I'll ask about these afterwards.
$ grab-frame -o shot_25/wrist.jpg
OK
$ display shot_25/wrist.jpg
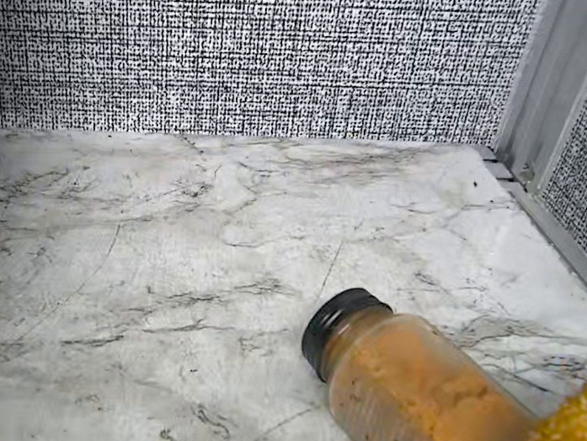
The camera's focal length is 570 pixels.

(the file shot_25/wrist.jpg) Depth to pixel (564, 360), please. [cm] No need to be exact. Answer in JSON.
{"result_cm": 32}
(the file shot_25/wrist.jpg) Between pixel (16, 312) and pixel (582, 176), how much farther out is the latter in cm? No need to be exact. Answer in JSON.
{"result_cm": 20}
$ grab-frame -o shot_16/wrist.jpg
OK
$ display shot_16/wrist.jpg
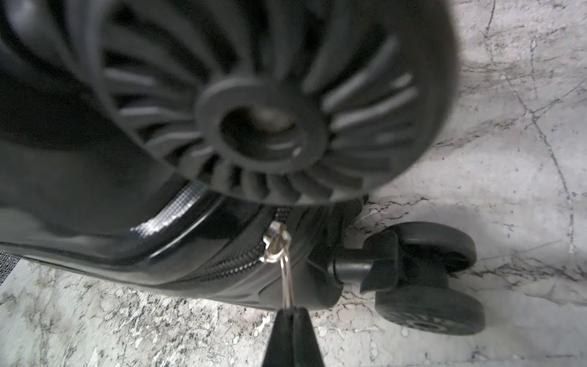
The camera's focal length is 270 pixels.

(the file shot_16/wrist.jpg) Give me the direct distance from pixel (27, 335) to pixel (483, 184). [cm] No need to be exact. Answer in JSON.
{"result_cm": 58}
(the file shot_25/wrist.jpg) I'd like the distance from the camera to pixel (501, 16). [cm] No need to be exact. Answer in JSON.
{"result_cm": 48}
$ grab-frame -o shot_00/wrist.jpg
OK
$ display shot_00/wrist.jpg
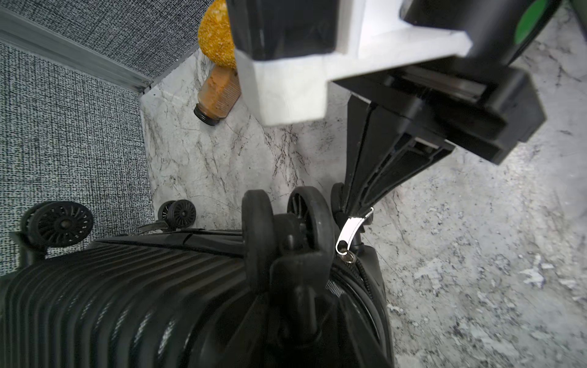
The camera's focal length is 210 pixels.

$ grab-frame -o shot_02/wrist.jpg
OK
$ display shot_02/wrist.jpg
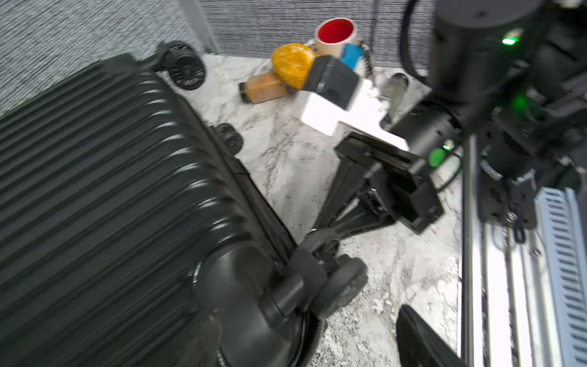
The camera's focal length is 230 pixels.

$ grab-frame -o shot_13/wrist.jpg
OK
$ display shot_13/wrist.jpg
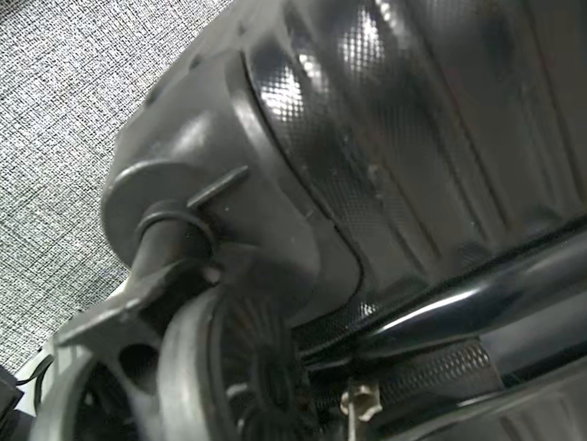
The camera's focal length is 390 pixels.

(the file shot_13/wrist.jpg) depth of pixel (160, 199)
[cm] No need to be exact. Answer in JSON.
{"result_cm": 11}
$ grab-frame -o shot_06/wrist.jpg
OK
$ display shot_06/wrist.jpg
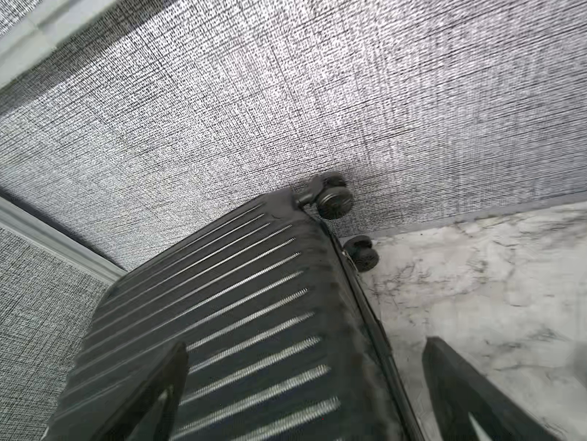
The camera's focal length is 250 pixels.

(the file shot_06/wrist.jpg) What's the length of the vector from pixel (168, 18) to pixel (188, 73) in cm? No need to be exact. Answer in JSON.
{"result_cm": 6}
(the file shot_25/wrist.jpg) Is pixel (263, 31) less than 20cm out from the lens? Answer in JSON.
{"result": false}
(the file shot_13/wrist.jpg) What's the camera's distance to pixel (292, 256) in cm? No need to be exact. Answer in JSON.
{"result_cm": 11}
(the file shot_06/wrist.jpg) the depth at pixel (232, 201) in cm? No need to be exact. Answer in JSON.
{"result_cm": 49}
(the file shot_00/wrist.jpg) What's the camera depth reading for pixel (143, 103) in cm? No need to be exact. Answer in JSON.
{"result_cm": 48}
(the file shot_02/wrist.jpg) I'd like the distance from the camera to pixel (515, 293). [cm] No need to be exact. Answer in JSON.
{"result_cm": 29}
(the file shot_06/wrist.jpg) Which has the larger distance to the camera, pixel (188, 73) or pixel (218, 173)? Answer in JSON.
{"result": "pixel (218, 173)"}
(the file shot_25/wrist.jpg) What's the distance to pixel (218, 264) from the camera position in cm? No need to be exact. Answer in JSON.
{"result_cm": 33}
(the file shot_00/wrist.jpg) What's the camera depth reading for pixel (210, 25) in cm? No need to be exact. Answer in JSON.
{"result_cm": 29}
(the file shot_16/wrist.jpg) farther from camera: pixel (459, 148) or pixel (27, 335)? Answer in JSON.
{"result": "pixel (27, 335)"}
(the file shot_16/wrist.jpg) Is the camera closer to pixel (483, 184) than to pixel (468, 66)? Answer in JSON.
{"result": true}
